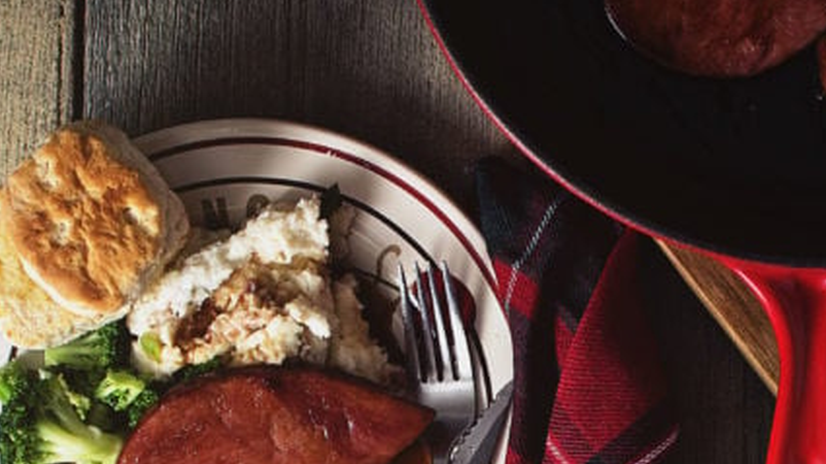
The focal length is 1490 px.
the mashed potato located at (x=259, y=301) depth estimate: 55.8 cm
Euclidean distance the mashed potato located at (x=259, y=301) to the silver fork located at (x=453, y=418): 8.6 cm
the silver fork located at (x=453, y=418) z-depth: 57.4 cm
